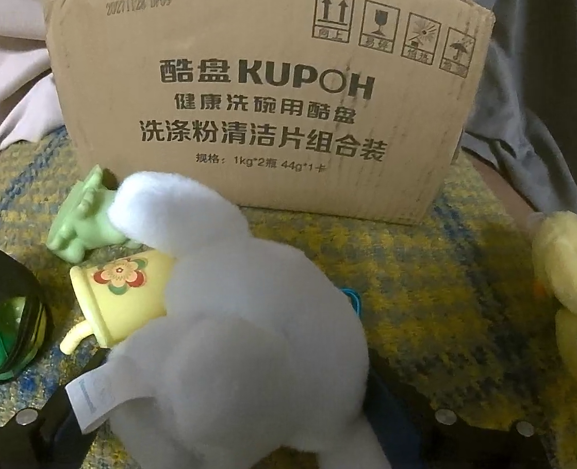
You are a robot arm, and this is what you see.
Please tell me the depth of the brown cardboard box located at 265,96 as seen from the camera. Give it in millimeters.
I'd say 144 millimeters.

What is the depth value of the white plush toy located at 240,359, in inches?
Roughly 2.7 inches from the viewpoint.

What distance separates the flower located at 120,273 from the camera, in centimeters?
It's about 11.2 centimeters away.

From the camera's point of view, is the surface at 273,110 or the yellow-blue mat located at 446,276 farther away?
Probably the yellow-blue mat located at 446,276.

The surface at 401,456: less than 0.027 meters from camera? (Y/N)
N

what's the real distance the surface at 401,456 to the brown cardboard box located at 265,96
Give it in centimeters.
About 15.3 centimeters apart.

